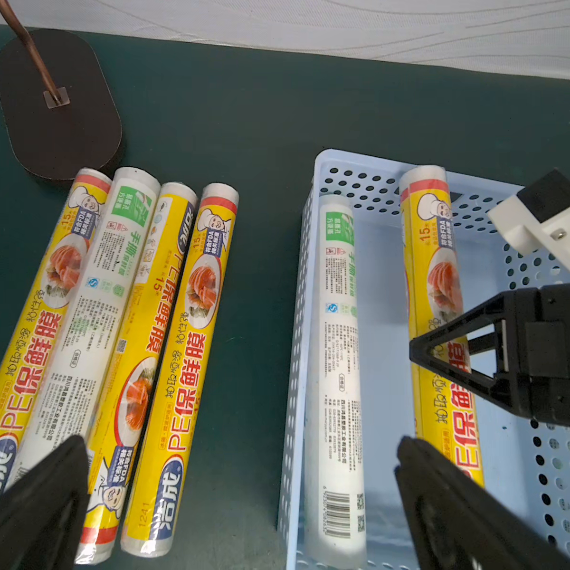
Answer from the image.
Q1. In this wrist-cam shot, should you move up or down to point straight at the basket located at [554, 471]? Tell me briefly.
A1. Down.

Q2. Is the basket located at [554, 471] to your left, gripper-wise? Write 1 for yes and 0 for no.
A2. 0

